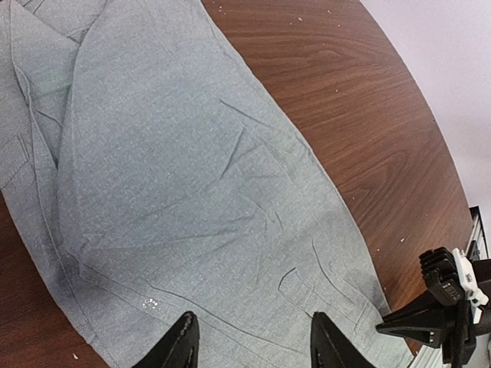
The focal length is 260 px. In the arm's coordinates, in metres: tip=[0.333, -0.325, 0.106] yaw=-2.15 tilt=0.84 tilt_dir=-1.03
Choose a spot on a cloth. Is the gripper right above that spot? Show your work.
Cloth: pixel (166, 195)
Spot straight below the gripper: (197, 299)
Gap right in the image ~ -0.028 m
Gap up in the image ~ 0.075 m
Image right, in the arm's axes = (cos(yaw), sin(yaw)) = (cos(-2.15), sin(-2.15)) = (-0.547, -0.837)
Image up, in the arm's axes = (-sin(yaw), cos(yaw)) = (0.837, -0.547)
Move = gap right * image right + gap up * image up = -0.028 * (-0.547, -0.837) + 0.075 * (0.837, -0.547) = (0.078, -0.018) m
Goal = tip + move = (0.333, -0.325) + (0.078, -0.018) = (0.411, -0.343) m
Distance to move = sqrt(0.078**2 + (-0.018)**2) = 0.080 m
Lined up (within 0.02 m)? 0.080 >= 0.02, so no
